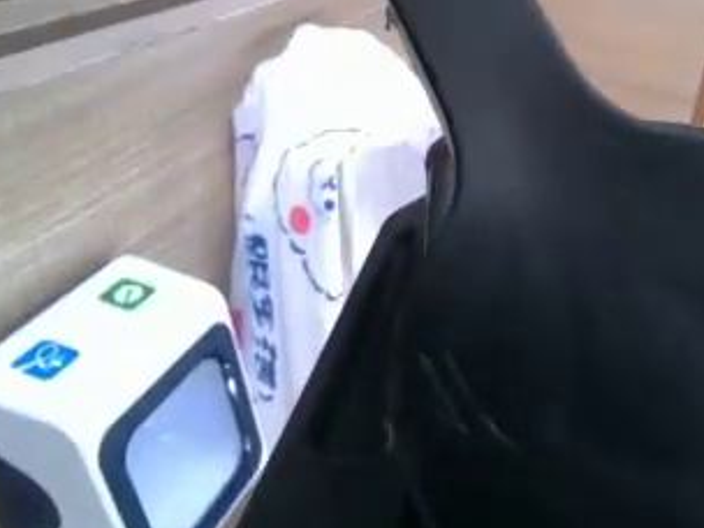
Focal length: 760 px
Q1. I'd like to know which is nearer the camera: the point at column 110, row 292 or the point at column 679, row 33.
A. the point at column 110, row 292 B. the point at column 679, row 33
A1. A

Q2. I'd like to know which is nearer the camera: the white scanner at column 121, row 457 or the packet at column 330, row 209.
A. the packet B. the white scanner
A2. B

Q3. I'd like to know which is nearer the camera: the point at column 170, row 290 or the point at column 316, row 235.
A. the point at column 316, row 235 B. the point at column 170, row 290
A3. B

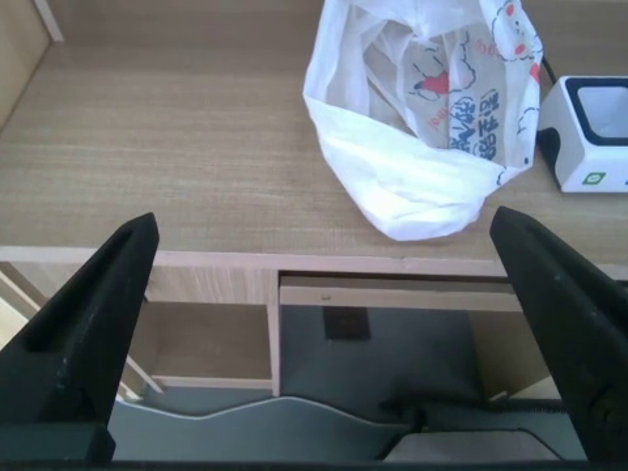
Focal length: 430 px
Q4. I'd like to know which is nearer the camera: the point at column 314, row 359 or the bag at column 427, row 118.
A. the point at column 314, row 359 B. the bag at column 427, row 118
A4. B

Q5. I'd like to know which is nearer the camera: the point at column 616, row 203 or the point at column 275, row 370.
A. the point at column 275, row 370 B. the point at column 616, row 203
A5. B

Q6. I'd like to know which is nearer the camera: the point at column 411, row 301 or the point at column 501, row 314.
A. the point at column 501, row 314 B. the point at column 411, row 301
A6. B

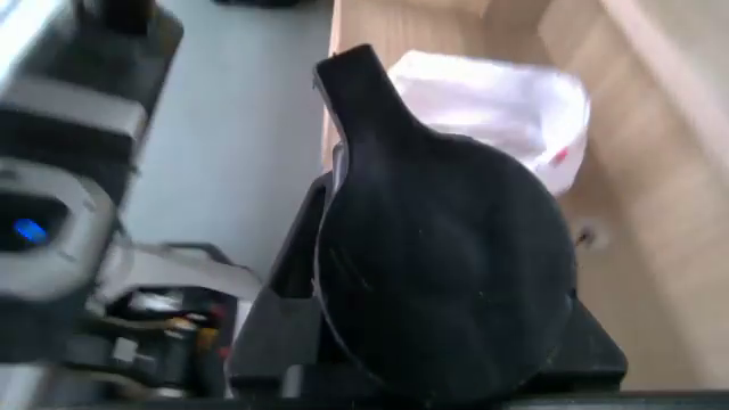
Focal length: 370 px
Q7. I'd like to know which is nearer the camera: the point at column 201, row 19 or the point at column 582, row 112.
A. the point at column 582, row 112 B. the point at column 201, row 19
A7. A

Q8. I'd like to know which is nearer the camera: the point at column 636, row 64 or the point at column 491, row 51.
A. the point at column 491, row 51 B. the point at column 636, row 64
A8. B

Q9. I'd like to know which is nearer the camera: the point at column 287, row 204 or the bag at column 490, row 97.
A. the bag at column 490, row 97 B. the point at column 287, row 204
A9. A

